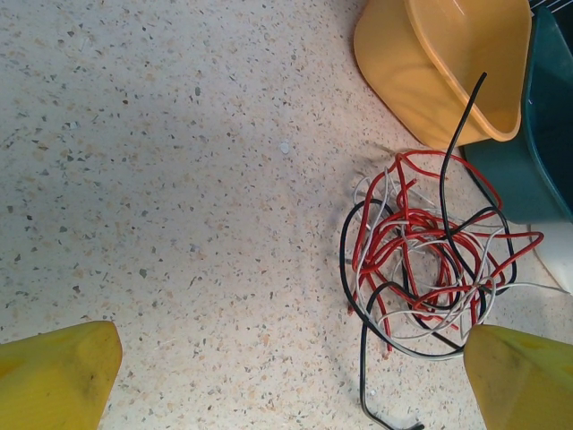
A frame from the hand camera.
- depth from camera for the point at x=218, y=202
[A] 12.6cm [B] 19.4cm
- B
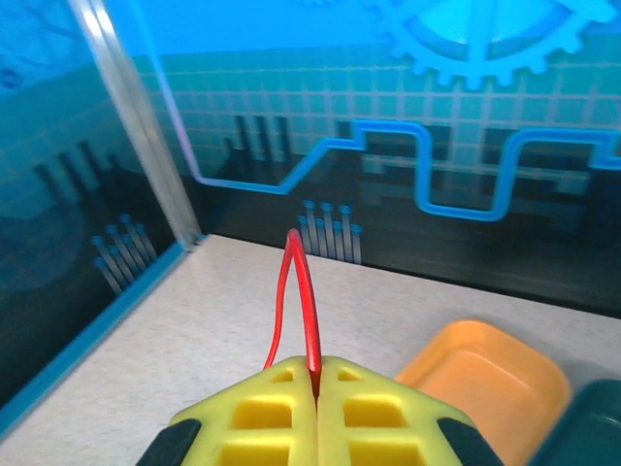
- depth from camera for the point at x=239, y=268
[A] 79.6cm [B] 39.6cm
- A
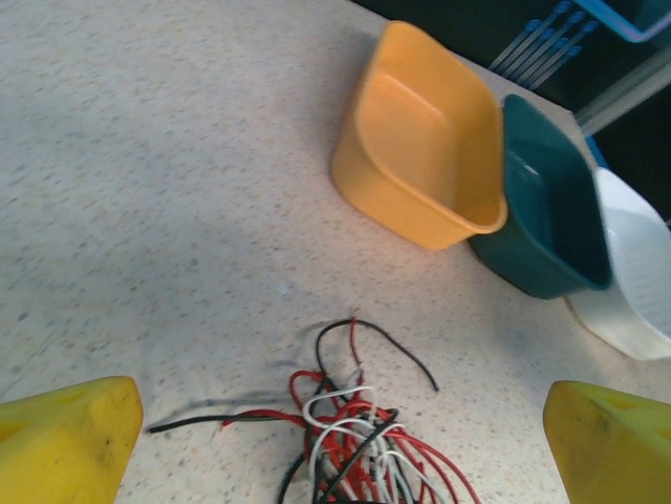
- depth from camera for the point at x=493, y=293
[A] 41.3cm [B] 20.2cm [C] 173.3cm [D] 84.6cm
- A
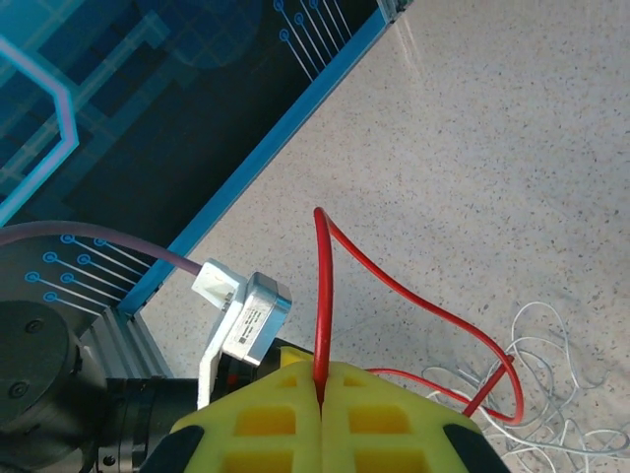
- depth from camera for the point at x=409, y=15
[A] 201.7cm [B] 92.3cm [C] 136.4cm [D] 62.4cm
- D
